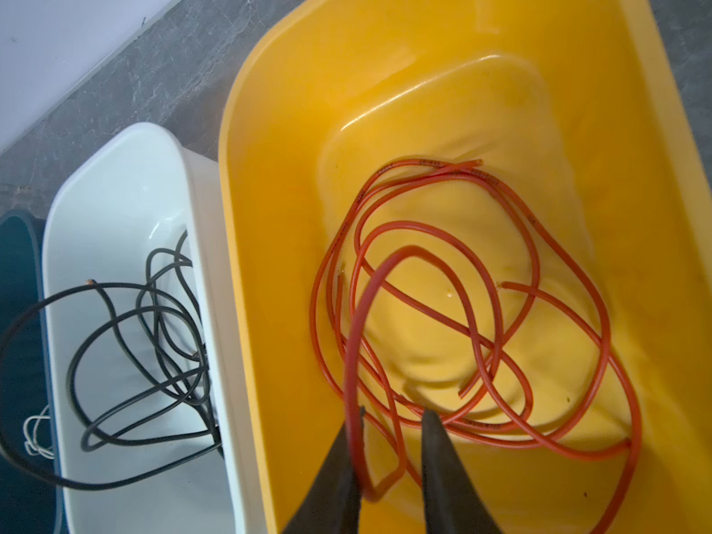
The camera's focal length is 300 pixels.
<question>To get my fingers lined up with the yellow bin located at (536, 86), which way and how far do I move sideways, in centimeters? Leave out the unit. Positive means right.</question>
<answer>+7.1</answer>
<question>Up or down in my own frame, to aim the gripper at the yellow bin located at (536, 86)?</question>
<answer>up</answer>
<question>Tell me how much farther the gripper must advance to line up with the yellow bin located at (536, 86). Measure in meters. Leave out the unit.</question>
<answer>0.099</answer>
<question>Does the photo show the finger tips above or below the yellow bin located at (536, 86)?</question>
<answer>below</answer>
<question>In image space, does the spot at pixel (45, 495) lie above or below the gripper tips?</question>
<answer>below</answer>
